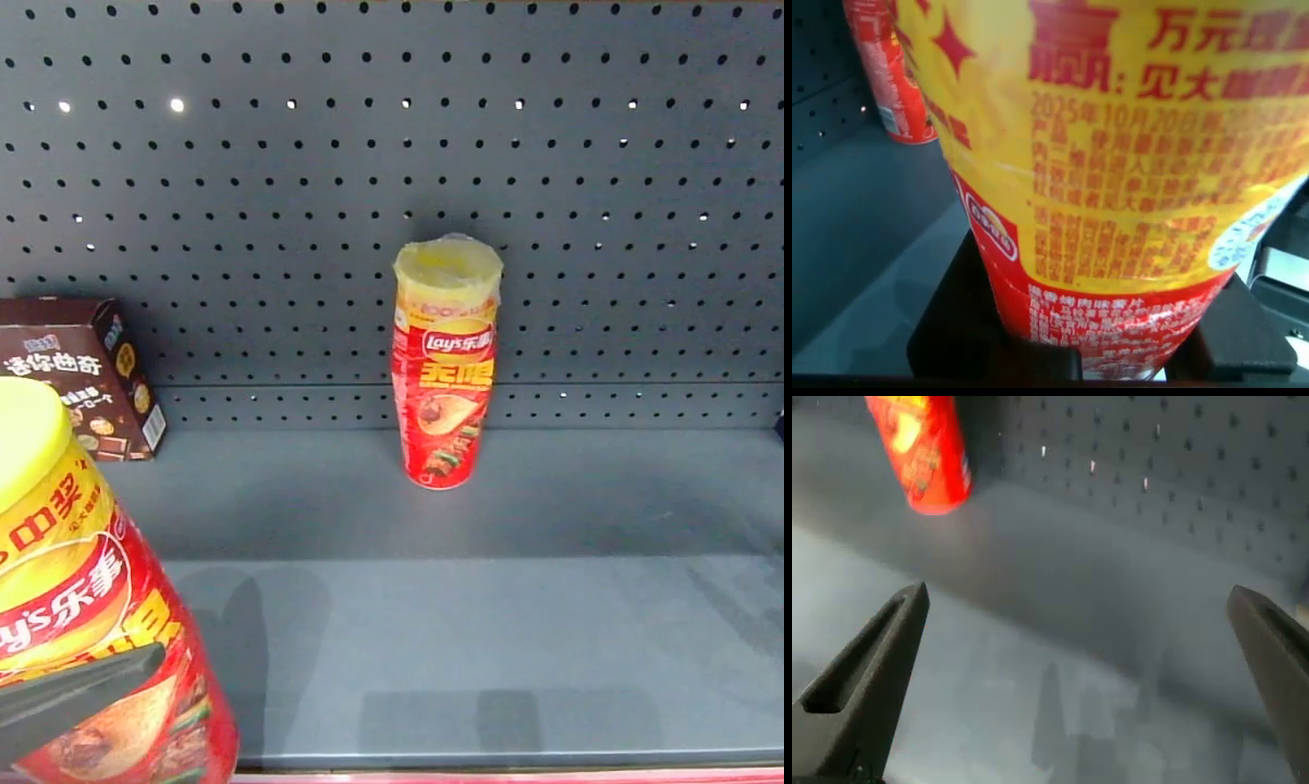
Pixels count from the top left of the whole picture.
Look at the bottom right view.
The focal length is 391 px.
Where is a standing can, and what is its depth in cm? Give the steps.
Pixel: (921, 452)
Edges: (889, 456), (963, 441)
Span in pixels = sqrt((963 - 889)^2 + (456 - 441)^2) = 76 px
Actual span ≈ 6.7 cm
Distance = focal length * actual span / span in pixels = 391 * 6.7 / 76 = 34.5 cm
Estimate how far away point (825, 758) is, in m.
0.066
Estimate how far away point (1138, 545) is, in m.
0.365
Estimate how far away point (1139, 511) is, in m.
0.364
